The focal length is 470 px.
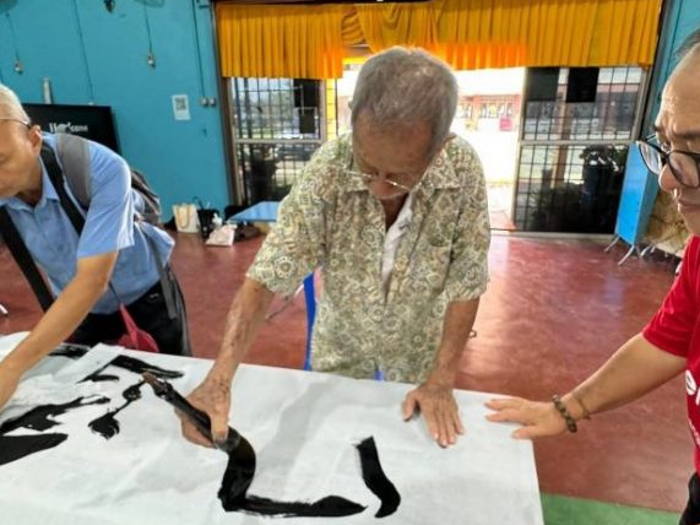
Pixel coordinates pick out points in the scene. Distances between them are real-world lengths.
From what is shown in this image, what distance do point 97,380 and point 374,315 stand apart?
0.74 meters

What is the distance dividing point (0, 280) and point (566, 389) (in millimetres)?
4566

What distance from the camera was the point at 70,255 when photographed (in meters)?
1.37

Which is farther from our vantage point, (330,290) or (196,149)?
(196,149)

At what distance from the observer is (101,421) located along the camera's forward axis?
1062 millimetres

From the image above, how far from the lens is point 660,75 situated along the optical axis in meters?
4.55

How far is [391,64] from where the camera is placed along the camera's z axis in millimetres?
913

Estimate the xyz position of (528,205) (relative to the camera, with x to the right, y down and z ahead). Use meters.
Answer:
(2.09, -0.65, 5.49)

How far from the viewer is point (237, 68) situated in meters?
5.31

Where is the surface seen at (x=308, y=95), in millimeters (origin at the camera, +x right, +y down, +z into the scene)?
(-473, -1921, 5561)

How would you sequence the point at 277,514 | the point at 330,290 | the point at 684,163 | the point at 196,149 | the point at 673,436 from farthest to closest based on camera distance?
the point at 196,149 → the point at 673,436 → the point at 330,290 → the point at 277,514 → the point at 684,163

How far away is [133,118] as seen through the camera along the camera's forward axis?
573 cm

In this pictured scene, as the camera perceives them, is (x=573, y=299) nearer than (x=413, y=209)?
No

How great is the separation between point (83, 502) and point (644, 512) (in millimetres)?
1832

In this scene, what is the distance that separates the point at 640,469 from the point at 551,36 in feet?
13.2

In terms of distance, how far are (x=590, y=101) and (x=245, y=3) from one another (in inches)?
146

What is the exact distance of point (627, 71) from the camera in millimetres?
4812

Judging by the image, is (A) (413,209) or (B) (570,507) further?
(B) (570,507)

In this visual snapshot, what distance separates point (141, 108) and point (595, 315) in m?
5.28

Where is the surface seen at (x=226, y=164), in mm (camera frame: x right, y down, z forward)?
(-1478, -1157, 5755)

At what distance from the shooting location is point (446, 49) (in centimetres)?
479

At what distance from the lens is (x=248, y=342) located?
1126 millimetres

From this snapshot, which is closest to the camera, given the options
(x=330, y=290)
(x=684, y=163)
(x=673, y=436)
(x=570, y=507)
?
(x=684, y=163)
